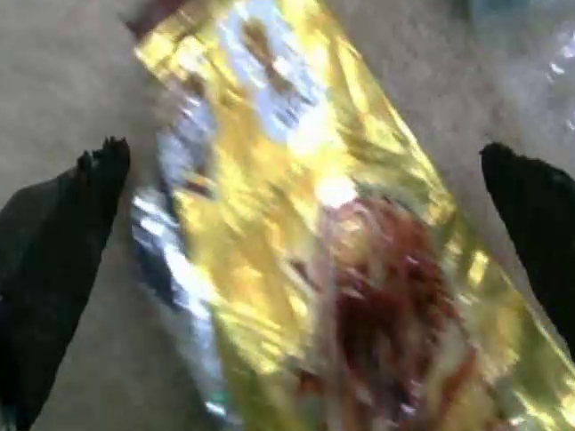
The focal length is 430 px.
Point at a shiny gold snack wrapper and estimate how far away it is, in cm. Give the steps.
Pixel: (302, 135)
Opposite edges: (216, 346), (445, 189)
Span in the image = sqrt((445 - 216)^2 + (346 - 189)^2) = 278 px
True span: about 6.3 cm
Depth = focal length * true span / span in the image = 430 * 6.3 / 278 = 9.7 cm
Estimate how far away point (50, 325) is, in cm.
8.3
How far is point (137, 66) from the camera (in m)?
0.129
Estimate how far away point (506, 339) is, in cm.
10.1
